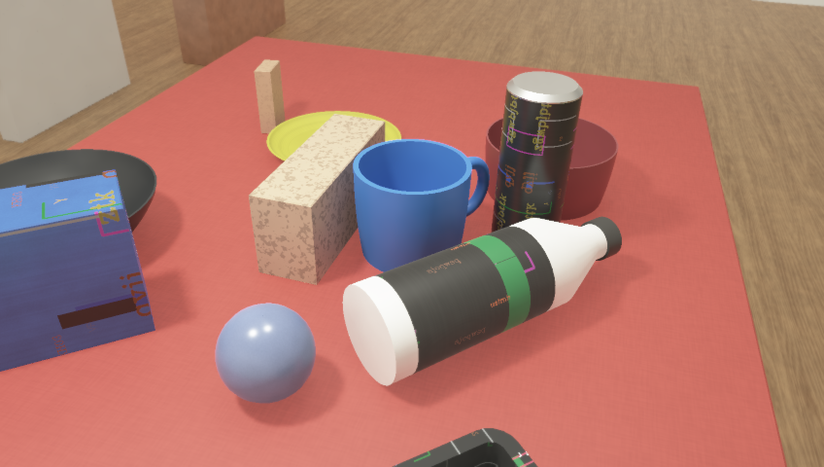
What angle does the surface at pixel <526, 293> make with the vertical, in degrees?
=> 20
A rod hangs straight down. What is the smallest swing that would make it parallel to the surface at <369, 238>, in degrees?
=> 5
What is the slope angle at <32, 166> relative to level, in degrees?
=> 62
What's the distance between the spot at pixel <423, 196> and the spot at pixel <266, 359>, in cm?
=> 16
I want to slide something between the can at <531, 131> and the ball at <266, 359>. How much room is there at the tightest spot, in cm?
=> 18
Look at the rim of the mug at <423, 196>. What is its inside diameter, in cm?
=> 8
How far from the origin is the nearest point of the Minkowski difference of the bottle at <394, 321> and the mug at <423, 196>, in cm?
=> 3
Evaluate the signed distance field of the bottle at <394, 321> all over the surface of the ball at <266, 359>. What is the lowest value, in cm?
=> 3
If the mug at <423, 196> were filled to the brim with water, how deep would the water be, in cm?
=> 7
